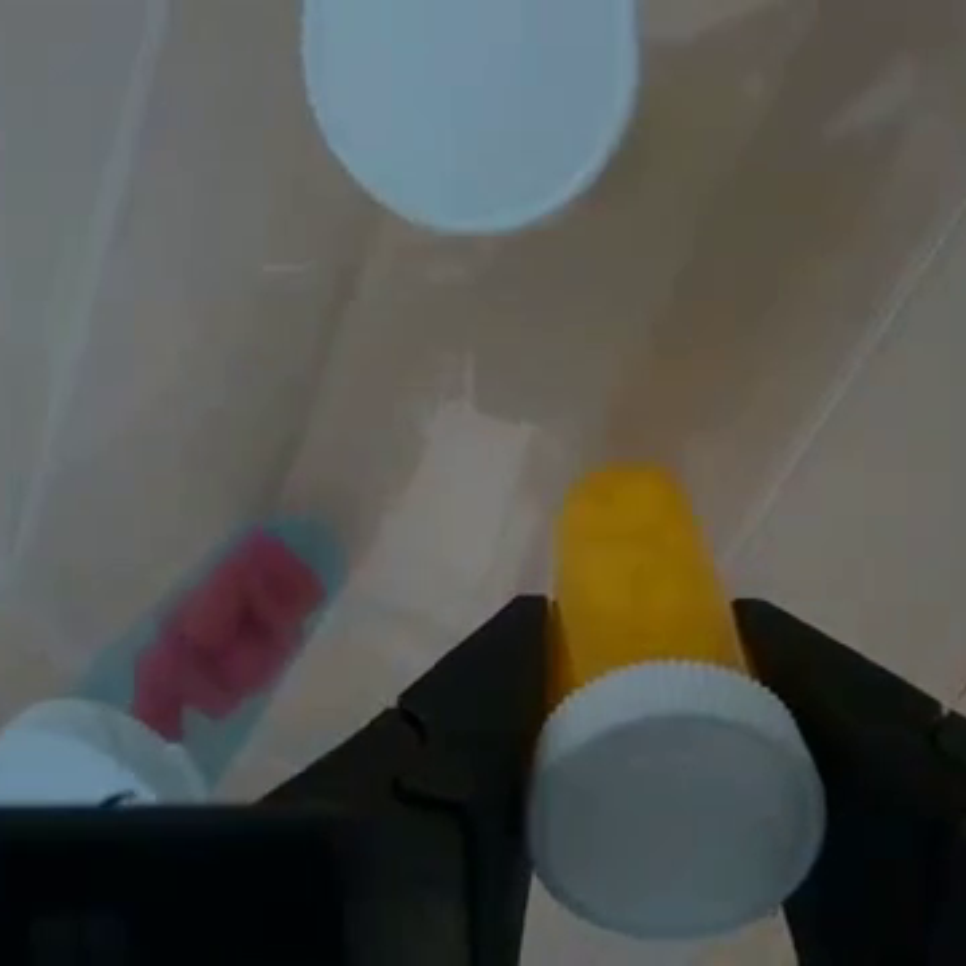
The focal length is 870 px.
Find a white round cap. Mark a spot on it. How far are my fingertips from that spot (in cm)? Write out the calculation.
Where the fingertips would meet: at (650, 643), depth: about 11.0 cm
White round cap: at (677, 806), depth: about 6.9 cm
Ahead = object depth - fingertip depth = 6.9 - 11.0 = -4.1 cm
Right of the fingertips: about -0.1 cm
Down from the fingertips: about 0.6 cm
Distance = sqrt(ahead^2 + right^2 + down^2) = sqrt((-4.1)^2 + (-0.1)^2 + 0.6^2) = 4.1 cm
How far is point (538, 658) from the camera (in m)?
0.087
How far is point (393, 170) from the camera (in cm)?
7.5
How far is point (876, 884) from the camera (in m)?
0.066
